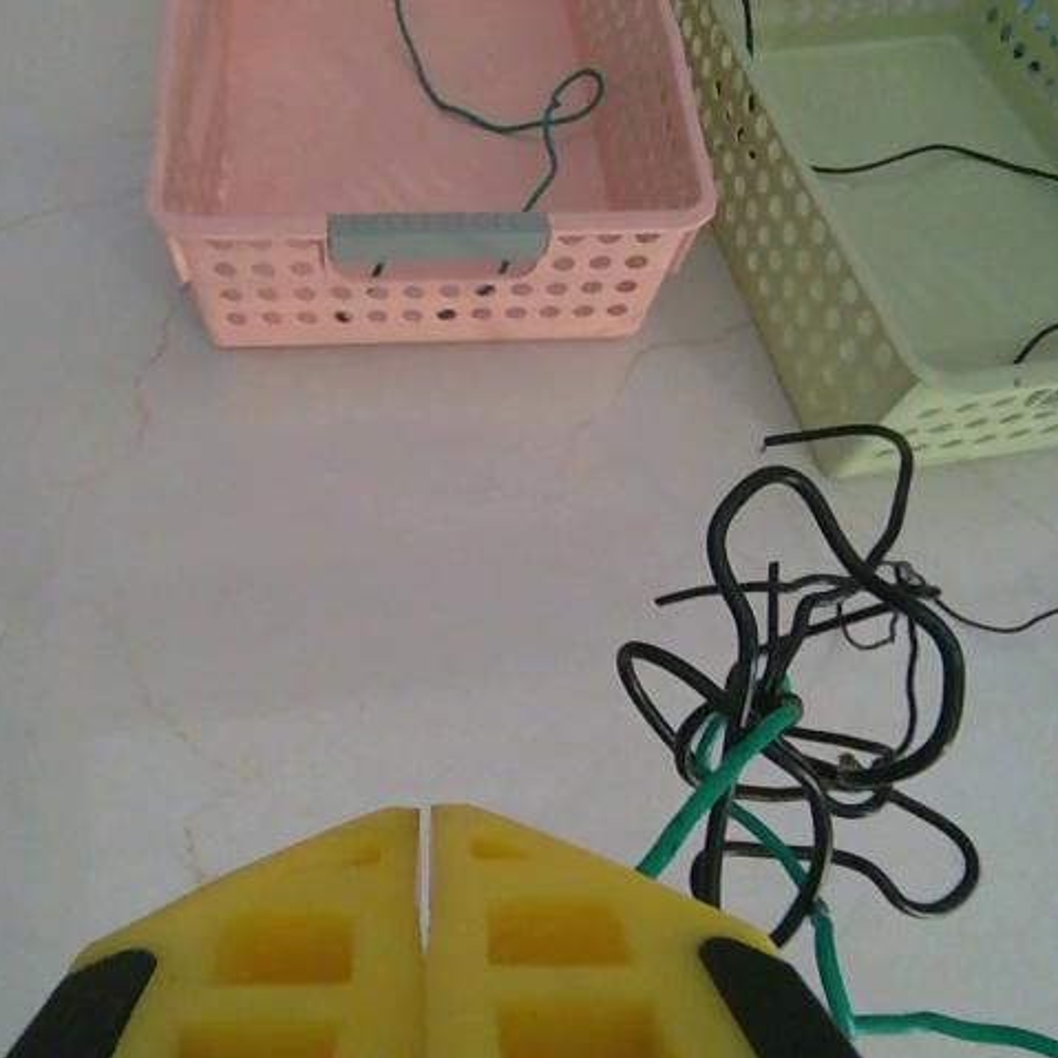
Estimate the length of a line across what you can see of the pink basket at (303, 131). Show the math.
True size ~ 20.7 cm
Edge pixels: (153, 173), (710, 173)
Size in the image = 710 - 153 = 557 px
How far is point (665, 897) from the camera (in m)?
0.071
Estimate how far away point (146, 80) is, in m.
0.460
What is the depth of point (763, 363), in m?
0.387
